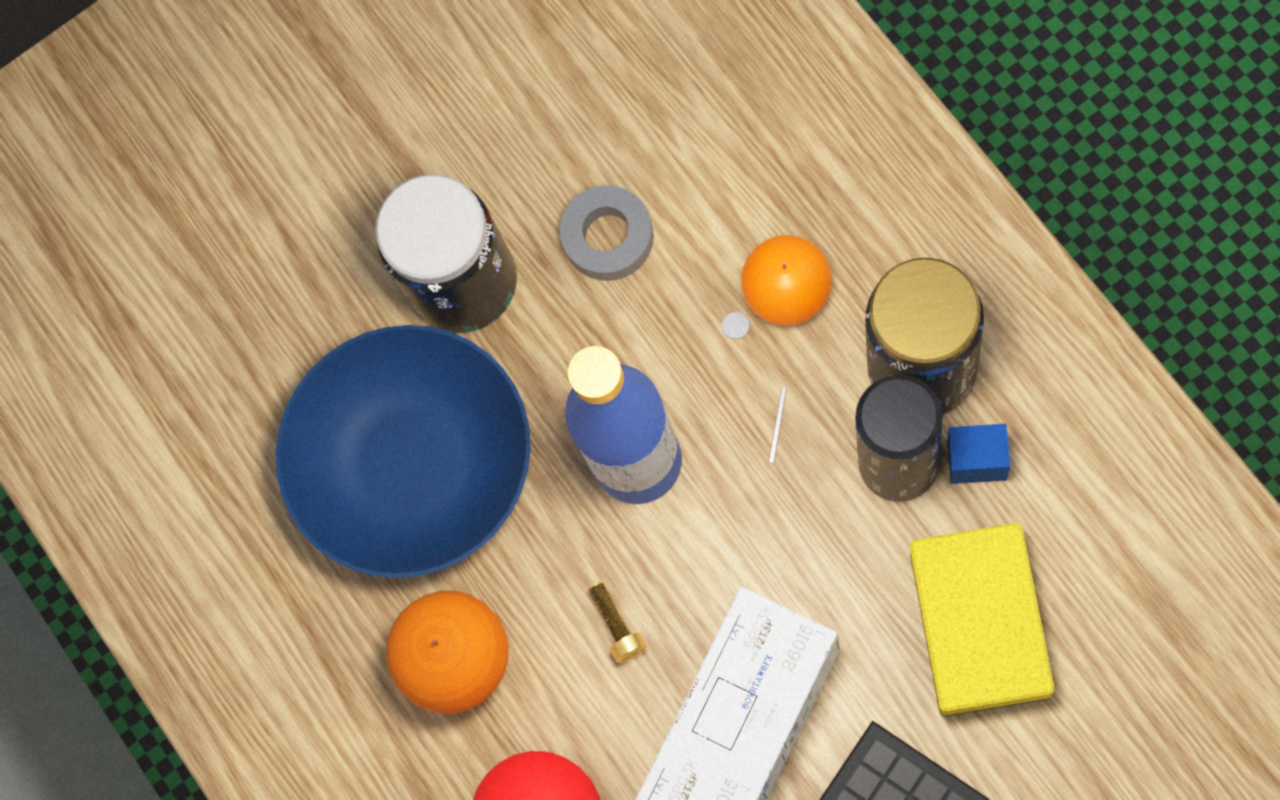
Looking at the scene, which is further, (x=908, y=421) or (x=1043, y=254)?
(x=1043, y=254)

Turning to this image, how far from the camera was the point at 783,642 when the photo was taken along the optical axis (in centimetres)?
143.9

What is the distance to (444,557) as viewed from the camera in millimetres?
1515

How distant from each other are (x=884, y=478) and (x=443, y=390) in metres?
0.313

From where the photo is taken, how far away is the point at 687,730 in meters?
1.432

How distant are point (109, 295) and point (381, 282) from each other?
19.4 cm

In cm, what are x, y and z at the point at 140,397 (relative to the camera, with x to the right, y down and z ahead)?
(-34.6, -0.2, 159.7)

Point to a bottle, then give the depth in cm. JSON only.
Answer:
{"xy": [621, 427], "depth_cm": 138.2}

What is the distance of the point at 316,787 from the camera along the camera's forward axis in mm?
1517

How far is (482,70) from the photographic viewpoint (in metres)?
1.630

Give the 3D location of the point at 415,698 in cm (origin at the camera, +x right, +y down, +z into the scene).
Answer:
(-14.3, 19.0, 147.2)

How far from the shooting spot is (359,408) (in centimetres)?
156.9

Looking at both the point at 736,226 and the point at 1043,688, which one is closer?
the point at 1043,688

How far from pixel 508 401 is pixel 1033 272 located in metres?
0.363

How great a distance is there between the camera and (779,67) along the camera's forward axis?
1.607 metres

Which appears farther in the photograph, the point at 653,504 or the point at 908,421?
the point at 653,504

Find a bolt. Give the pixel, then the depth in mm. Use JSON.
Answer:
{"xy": [617, 626], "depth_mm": 1506}

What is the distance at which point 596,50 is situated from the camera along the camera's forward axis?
1.625 metres
